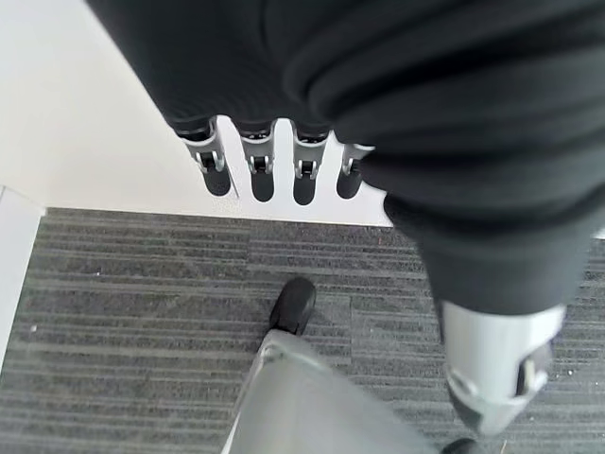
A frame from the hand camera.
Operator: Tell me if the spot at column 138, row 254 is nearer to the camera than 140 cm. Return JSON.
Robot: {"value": true}
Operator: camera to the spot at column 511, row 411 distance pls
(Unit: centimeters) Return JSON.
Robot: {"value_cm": 7.4}
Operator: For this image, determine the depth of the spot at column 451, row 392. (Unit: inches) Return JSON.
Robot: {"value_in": 3.2}
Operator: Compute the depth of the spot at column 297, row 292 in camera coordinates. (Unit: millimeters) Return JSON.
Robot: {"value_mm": 574}
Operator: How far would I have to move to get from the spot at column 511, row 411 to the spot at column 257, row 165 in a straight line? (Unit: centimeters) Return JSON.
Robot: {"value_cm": 14.2}
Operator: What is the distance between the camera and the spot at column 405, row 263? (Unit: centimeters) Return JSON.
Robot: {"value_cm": 61.4}
